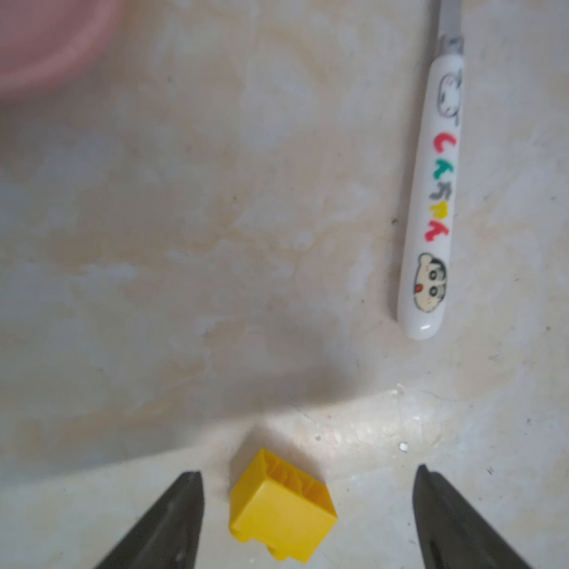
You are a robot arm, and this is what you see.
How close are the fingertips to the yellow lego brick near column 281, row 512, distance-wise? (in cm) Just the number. 1.7
